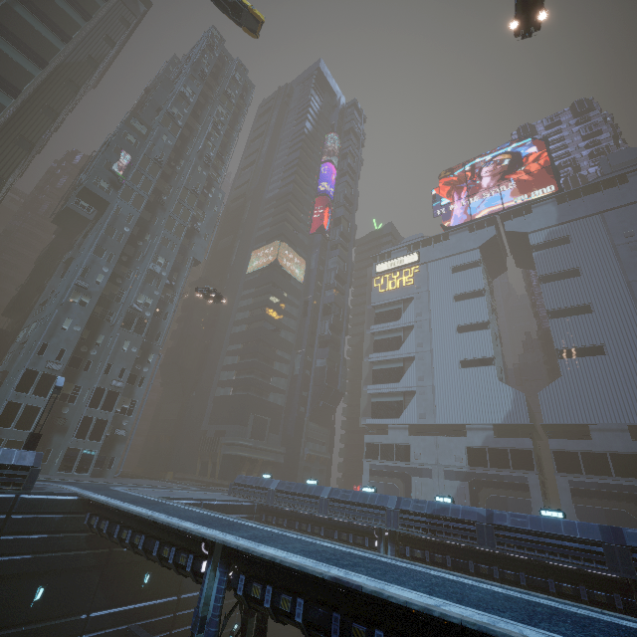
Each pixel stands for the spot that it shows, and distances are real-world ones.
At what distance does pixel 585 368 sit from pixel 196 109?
6980cm

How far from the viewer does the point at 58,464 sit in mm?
29781

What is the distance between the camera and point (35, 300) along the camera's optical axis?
42.8m

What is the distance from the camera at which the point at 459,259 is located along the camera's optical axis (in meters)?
58.0

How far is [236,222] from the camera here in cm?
7275

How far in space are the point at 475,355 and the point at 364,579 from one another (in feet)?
151

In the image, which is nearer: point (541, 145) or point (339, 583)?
point (339, 583)

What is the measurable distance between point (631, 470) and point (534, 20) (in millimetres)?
43362

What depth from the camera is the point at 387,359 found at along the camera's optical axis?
191 feet

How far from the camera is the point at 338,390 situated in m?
60.0

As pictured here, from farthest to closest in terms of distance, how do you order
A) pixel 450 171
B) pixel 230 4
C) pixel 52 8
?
1. pixel 450 171
2. pixel 52 8
3. pixel 230 4

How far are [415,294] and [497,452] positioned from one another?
2928cm

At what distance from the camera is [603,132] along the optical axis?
74.9 m

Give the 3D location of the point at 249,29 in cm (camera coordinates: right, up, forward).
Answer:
(-559, 2336, 2573)

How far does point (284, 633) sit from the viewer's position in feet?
98.2

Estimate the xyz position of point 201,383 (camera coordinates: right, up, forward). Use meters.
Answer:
(-20.09, -11.20, 54.72)

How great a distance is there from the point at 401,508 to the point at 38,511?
22321 mm

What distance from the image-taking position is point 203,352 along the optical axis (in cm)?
5838

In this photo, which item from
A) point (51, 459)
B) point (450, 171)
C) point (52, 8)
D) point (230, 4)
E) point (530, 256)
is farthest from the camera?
point (450, 171)

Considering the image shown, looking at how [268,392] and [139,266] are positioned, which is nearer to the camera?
[139,266]

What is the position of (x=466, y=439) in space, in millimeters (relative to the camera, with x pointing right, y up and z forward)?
(20810, -17027, 44844)

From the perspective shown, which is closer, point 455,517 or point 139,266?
point 455,517

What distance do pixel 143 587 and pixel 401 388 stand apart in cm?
4191
